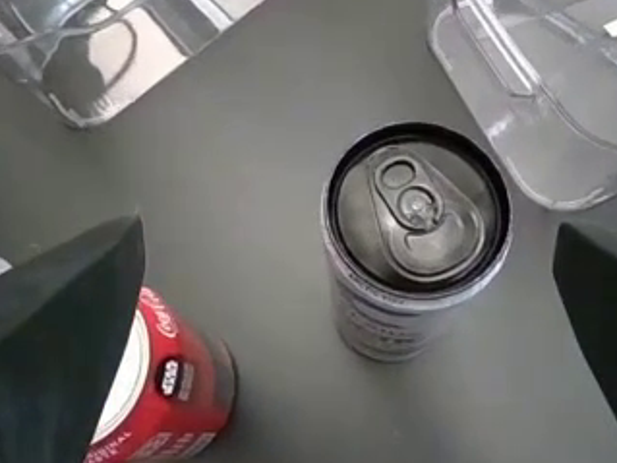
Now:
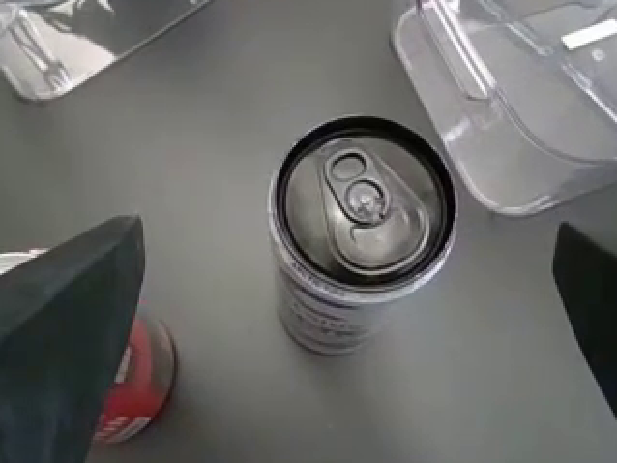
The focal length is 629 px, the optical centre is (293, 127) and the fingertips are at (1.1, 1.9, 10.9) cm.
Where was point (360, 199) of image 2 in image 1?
[412, 206]
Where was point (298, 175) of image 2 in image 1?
[349, 185]
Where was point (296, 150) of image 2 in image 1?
[345, 160]
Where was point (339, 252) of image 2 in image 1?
[395, 260]
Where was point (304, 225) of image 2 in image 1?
[358, 235]
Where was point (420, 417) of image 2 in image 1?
[486, 422]
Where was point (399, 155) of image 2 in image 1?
[448, 160]
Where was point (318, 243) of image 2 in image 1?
[373, 252]
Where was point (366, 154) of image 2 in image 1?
[415, 160]
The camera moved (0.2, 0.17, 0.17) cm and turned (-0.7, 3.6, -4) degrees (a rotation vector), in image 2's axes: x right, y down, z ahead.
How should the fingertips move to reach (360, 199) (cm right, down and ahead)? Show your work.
Same point in image 1: (412, 206)
Lens distortion: small
Without the rotation = (412, 206) rotated by (0.7, -3.6, 4) degrees = (366, 204)
Parallax in x = 366 - 360 = 6 px, too small to triangulate
Depth ≈ 18.3 cm
Right of the camera = (x - centre x) · depth / focal length = (360 - 293) · 18.3 / 629 = 1.9 cm
Down from the camera = (y - centre y) · depth / focal length = (199 - 127) · 18.3 / 629 = 2.1 cm
From the fingertips = (right, down, depth) - fingertips = (1.9, 2.1, 18.3) - (1.1, 1.9, 10.9) = (0.8, 0.2, 7.4) cm
Between the fingers? no
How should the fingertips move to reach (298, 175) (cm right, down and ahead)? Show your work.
Same point in image 1: (349, 185)
Lens distortion: small
Without the rotation = (349, 185) rotated by (0.7, -3.6, 4) degrees = (305, 179)
Parallax in x = 305 - 298 = 7 px, too small to triangulate
Depth ≈ 18.7 cm
Right of the camera = (x - centre x) · depth / focal length = (298 - 293) · 18.7 / 629 = 0.1 cm
Down from the camera = (y - centre y) · depth / focal length = (175 - 127) · 18.7 / 629 = 1.4 cm
From the fingertips = (right, down, depth) - fingertips = (0.1, 1.4, 18.7) - (1.1, 1.9, 10.9) = (-1.0, -0.5, 7.8) cm
Between the fingers? no
